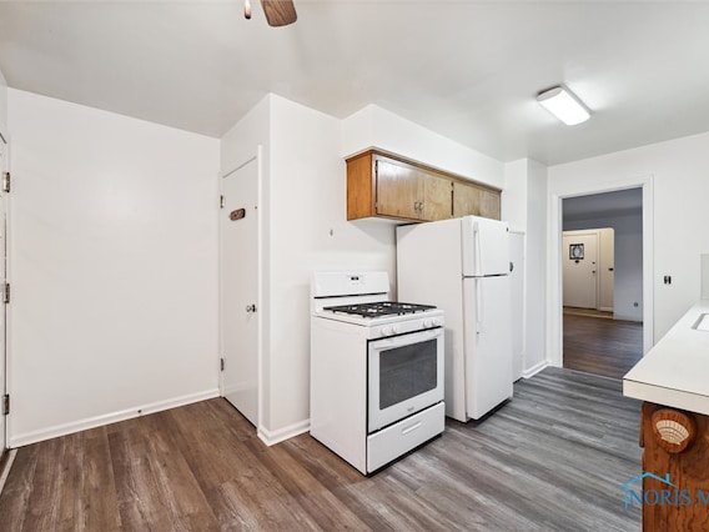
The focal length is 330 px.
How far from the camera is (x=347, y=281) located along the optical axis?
264cm

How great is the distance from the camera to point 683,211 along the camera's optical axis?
322 cm

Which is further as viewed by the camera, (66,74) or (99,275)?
(99,275)

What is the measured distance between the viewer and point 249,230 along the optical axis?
104 inches

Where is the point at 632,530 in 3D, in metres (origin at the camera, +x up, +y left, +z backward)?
(-1.23, -1.30, -1.52)

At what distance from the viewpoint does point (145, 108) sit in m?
2.54

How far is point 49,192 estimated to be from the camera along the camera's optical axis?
2.38m

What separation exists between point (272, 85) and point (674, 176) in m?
3.91

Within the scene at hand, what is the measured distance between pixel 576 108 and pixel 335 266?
220 centimetres

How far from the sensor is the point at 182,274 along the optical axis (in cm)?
296

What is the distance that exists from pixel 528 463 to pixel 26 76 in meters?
4.02

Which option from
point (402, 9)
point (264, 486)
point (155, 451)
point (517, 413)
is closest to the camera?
point (402, 9)

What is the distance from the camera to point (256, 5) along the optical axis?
155 centimetres

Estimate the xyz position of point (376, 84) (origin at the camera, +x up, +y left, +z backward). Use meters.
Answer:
(1.23, -0.15, -2.23)

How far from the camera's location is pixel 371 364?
1971mm

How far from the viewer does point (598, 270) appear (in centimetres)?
816

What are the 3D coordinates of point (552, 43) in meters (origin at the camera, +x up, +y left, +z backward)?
(1.23, -1.09, -1.81)

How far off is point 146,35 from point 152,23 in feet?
0.43

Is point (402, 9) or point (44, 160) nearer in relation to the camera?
point (402, 9)

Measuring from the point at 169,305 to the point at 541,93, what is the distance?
11.1ft

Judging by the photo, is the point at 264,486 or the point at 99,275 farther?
the point at 99,275

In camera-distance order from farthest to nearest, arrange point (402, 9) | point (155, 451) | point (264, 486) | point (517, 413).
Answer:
point (517, 413) > point (155, 451) > point (264, 486) > point (402, 9)

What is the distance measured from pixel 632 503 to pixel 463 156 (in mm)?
2922
